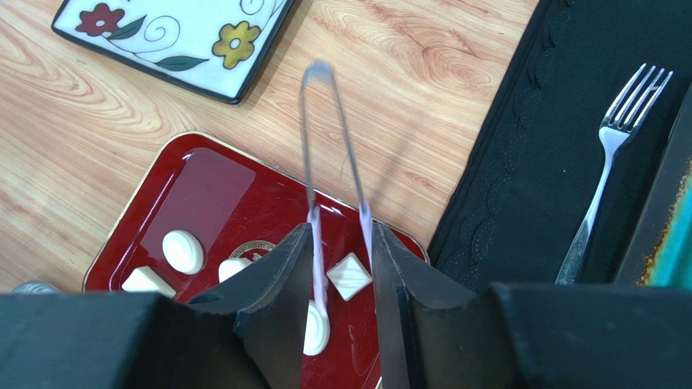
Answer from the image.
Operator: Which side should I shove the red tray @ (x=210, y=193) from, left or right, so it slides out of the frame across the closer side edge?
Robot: Right
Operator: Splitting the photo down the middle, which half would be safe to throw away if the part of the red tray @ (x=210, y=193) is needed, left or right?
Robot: Right
